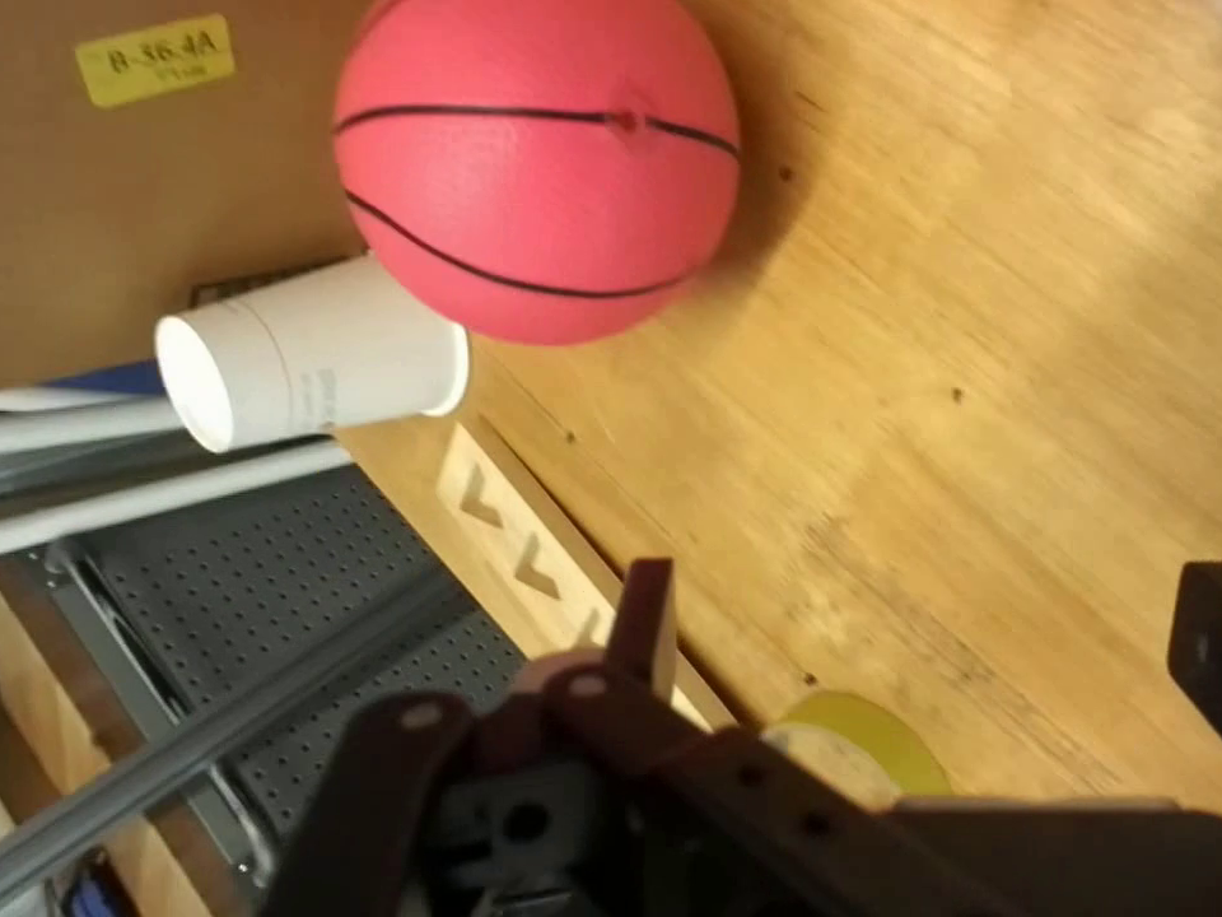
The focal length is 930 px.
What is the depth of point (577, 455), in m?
0.425
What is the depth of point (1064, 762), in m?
0.315
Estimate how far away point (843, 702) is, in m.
0.365
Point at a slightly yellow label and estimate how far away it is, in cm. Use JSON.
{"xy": [150, 61], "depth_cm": 31.6}
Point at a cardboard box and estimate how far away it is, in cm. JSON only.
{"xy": [133, 199], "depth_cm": 35.5}
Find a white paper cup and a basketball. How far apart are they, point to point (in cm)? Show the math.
White paper cup: pixel (315, 354), depth ≈ 39.8 cm
Basketball: pixel (540, 144), depth ≈ 23.1 cm
Gap across the image ≈ 13.7 cm
Depth gap = 39.8 - 23.1 = 16.7 cm
Total distance = √(gap across the image² + depth gap²) = √(13.7² + 16.7²) = 21.6 cm
